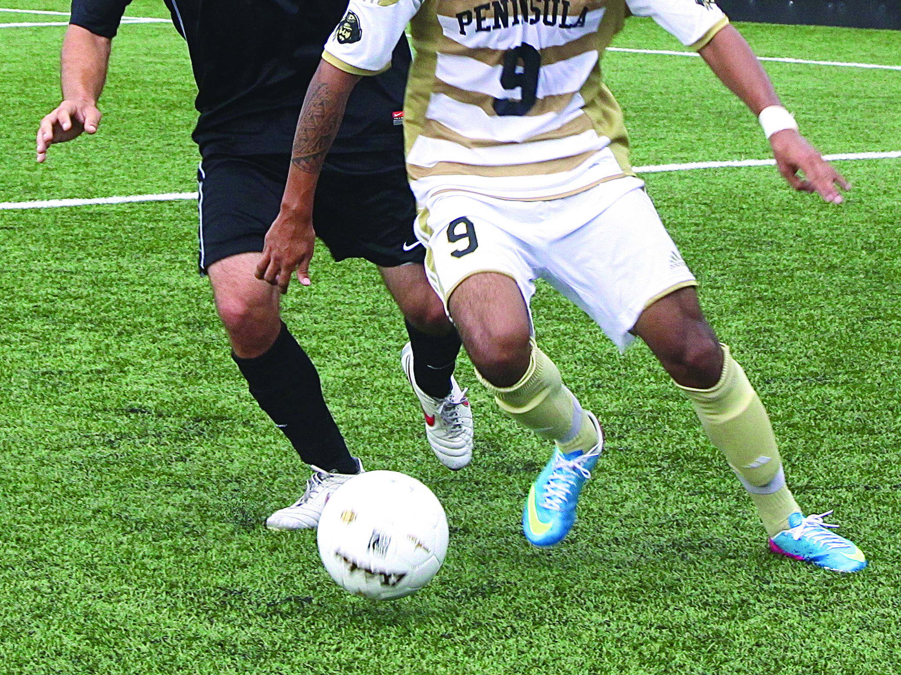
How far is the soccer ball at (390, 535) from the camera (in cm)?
638.3
